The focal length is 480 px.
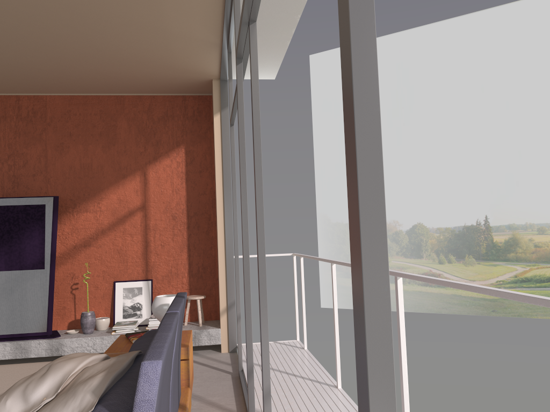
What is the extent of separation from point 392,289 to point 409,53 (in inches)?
421

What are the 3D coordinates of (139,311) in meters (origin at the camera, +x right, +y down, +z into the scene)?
(-1.64, 1.28, 5.77)

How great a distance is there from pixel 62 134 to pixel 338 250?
18331 mm

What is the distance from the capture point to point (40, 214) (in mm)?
5384

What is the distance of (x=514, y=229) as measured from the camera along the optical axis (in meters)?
19.0

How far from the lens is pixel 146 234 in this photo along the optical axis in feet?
19.4

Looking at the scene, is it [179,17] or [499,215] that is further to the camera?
[499,215]

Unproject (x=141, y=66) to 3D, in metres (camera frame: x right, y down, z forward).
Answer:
(-1.42, -1.49, 5.07)

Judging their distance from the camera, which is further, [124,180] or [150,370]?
[124,180]

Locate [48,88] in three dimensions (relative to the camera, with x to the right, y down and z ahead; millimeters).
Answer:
(-2699, -1402, 5665)

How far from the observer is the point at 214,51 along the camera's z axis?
15.6ft

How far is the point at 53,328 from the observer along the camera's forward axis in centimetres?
570

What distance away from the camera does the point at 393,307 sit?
21.5 m

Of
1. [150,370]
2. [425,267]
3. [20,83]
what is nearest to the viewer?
[150,370]

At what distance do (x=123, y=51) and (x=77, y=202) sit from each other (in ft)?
6.88

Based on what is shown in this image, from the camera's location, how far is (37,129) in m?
5.83

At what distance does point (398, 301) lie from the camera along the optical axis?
248cm

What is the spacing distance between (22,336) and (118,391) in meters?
4.17

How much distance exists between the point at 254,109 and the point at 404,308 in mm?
20418

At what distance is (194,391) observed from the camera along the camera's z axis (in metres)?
4.07

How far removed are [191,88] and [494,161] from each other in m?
16.9

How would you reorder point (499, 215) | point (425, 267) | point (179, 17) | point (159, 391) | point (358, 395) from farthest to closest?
point (425, 267)
point (499, 215)
point (179, 17)
point (159, 391)
point (358, 395)
